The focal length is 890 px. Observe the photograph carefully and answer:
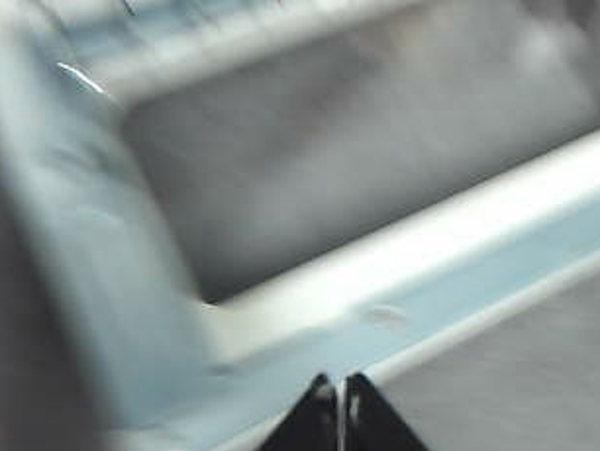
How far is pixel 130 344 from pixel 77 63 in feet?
0.356

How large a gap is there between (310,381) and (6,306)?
0.371ft

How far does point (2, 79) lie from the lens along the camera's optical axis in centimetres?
30.4

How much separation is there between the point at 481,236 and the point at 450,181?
0.059m

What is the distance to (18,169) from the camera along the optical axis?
0.287 meters

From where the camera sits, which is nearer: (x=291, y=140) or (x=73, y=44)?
(x=73, y=44)

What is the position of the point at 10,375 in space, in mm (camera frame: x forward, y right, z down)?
(299, -94, 49)

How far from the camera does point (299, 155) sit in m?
0.347

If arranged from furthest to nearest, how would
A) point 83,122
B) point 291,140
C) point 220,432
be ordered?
1. point 291,140
2. point 83,122
3. point 220,432

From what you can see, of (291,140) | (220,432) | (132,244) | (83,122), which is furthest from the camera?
(291,140)

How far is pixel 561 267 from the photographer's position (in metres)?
0.290

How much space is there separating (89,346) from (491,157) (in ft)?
0.583

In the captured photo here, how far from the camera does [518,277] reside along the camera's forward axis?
287mm

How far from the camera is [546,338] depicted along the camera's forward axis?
326 millimetres

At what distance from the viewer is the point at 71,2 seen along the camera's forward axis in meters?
0.308

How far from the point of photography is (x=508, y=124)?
1.194ft

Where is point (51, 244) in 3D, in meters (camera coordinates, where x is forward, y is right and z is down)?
(0.276, -0.075, 0.006)

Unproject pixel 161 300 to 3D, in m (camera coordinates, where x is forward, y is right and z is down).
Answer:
(0.271, -0.041, 0.023)

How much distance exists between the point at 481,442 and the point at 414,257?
0.071m

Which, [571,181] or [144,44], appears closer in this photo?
[571,181]

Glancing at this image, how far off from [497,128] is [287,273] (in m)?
0.110

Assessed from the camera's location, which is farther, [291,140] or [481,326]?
[291,140]

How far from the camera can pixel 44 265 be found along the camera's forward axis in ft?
1.039
